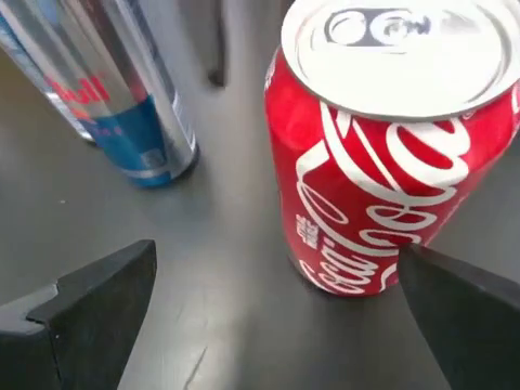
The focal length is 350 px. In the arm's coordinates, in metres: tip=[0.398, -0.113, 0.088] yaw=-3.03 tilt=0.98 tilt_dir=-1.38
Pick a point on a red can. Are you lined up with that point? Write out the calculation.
Red can: pixel (389, 141)
Where the gripper would land if lowered straight down: (286, 326)
Error right in the picture ≈ 0.026 m
Error up in the picture ≈ 0.004 m
Picture right, in the arm's axes = (cos(yaw), sin(yaw)) = (cos(-3.03), sin(-3.03)) = (-0.994, -0.111)
Picture up, in the arm's axes = (-sin(yaw), cos(yaw)) = (0.111, -0.994)
Move = error right × picture right + error up × picture up = 0.026 × (-0.994, -0.111) + 0.004 × (0.111, -0.994) = (-0.025, -0.007) m
New position = tip + move = (0.398, -0.113) + (-0.025, -0.007) = (0.373, -0.120) m
Distance to move = √((-0.025)² + (-0.007)²) = 0.026 m
Lined up (within 0.02 m)? 0.026 ≥ 0.02, so no
